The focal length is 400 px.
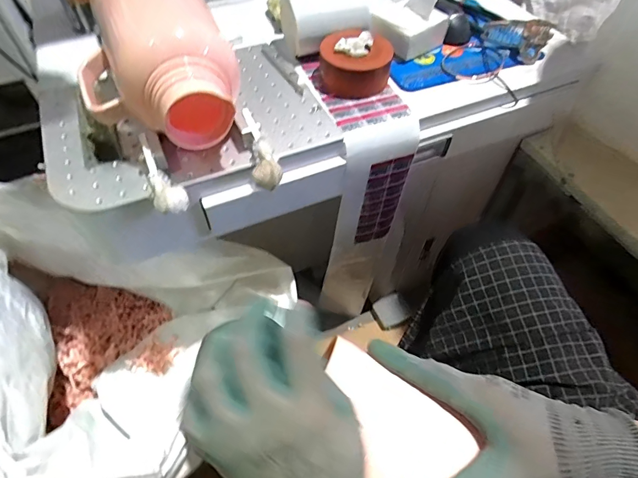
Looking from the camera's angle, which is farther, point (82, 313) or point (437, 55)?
point (82, 313)

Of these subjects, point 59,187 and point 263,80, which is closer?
point 59,187

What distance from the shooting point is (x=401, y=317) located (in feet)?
3.087

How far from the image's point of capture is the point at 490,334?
1.568 feet

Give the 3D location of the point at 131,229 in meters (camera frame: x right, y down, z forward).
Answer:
(-0.222, -0.011, 0.475)

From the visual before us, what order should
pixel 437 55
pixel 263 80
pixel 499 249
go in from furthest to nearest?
pixel 437 55 > pixel 263 80 > pixel 499 249

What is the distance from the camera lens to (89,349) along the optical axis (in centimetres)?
86.5

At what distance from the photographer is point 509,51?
0.638m

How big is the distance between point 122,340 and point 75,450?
1.126 feet

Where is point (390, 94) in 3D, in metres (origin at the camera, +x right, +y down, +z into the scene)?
(0.099, -0.202, 0.561)

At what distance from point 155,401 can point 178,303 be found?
0.678 feet

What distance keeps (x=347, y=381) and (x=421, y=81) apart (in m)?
0.441

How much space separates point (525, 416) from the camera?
291mm

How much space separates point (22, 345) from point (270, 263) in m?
0.405

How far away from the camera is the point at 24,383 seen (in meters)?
0.561

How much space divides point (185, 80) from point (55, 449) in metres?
0.506

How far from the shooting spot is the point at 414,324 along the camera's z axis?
23.61 inches

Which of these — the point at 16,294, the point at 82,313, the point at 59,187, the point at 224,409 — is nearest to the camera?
the point at 224,409

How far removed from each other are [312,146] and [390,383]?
0.290m

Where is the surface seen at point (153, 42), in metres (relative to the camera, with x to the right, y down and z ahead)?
(-0.170, -0.202, 0.413)

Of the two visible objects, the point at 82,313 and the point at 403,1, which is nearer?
the point at 403,1

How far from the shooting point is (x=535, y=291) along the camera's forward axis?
47.1cm

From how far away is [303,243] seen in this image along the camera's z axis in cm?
109.5
